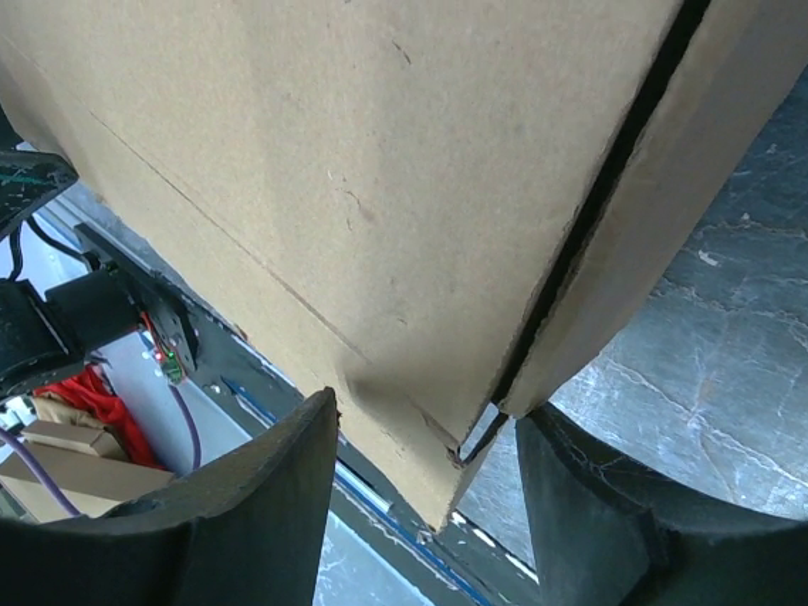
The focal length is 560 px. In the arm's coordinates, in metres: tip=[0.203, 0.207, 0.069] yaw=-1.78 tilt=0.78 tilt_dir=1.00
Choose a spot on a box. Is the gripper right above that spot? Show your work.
Box: at (429, 197)
Spot straight below the gripper: (424, 404)
Error right in the picture ≈ 0.015 m
Error up in the picture ≈ 0.066 m
Picture right, in the arm's axes = (cos(yaw), sin(yaw)) = (cos(-1.78), sin(-1.78)) = (-0.208, -0.978)
Picture up, in the arm's axes = (-sin(yaw), cos(yaw)) = (0.978, -0.208)
Move = error right · picture right + error up · picture up = 0.015 · (-0.208, -0.978) + 0.066 · (0.978, -0.208) = (0.061, -0.028) m
New position = tip + move = (0.203, 0.207) + (0.061, -0.028) = (0.264, 0.179) m
Length of the move = √(0.061² + (-0.028)²) = 0.067 m
Lined up (within 0.02 m)? 0.067 ≥ 0.02, so no
